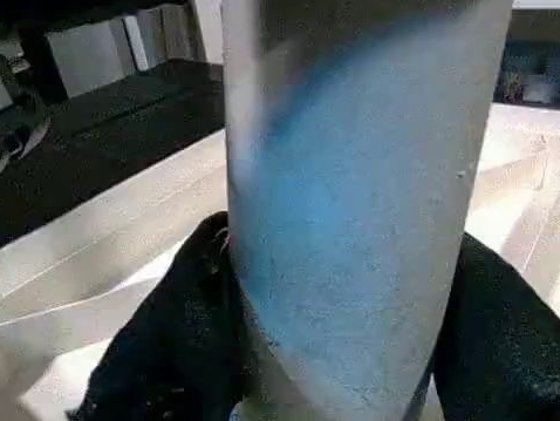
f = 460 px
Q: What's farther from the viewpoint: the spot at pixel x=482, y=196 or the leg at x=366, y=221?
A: the spot at pixel x=482, y=196
